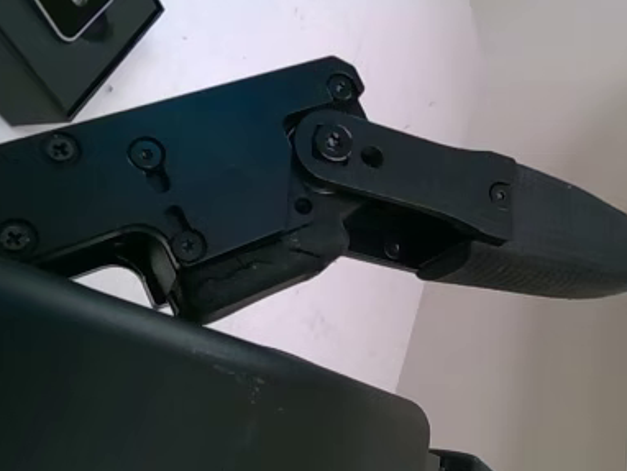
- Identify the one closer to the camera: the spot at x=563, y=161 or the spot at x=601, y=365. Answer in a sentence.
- The nearer one is the spot at x=601, y=365.
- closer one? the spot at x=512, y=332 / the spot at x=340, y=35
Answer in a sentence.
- The nearer one is the spot at x=340, y=35.
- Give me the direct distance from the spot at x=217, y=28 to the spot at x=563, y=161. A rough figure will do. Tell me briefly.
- ~67cm
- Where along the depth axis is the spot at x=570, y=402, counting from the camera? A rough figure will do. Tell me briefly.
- About 70cm from the camera.
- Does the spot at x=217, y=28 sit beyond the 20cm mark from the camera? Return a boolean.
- True
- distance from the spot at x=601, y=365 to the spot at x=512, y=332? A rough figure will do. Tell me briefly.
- Roughly 11cm in a straight line.
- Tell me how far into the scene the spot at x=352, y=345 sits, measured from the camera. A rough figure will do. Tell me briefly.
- Around 65cm.
